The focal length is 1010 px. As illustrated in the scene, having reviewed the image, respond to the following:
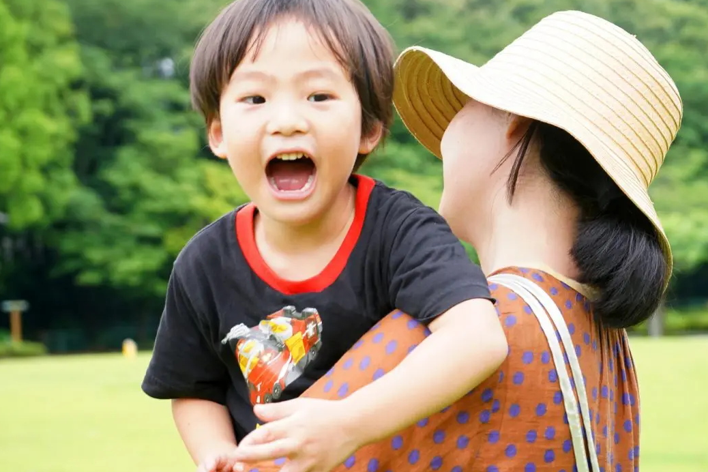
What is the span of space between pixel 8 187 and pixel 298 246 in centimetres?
2258

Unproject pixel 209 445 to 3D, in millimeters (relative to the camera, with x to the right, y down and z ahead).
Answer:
(-258, 373, 1789)

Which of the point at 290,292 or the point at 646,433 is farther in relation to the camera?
the point at 646,433

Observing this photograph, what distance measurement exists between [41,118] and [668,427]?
1830cm

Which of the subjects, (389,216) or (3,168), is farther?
(3,168)

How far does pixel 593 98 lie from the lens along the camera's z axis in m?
1.83

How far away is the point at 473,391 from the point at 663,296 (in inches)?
21.0

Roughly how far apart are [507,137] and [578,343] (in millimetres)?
438

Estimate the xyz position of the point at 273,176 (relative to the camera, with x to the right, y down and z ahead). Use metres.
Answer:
(-0.14, -0.10, 1.68)

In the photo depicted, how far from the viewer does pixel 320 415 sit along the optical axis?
1312mm

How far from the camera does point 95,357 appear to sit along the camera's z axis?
2103 centimetres

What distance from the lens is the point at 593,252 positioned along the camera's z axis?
1749 millimetres

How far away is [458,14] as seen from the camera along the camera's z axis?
3369cm

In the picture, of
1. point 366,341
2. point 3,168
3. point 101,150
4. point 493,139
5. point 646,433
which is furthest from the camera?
point 101,150

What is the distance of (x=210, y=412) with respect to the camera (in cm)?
184

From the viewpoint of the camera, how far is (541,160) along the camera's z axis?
72.9 inches

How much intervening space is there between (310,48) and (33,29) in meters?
25.3

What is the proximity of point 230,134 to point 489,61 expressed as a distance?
61 centimetres

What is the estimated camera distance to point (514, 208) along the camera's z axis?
185 cm

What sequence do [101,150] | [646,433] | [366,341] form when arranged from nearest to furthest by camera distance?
[366,341], [646,433], [101,150]

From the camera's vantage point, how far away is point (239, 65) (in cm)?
168

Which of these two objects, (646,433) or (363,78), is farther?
(646,433)

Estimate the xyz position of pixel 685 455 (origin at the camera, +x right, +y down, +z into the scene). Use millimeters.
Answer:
(2424, 1602, 7399)
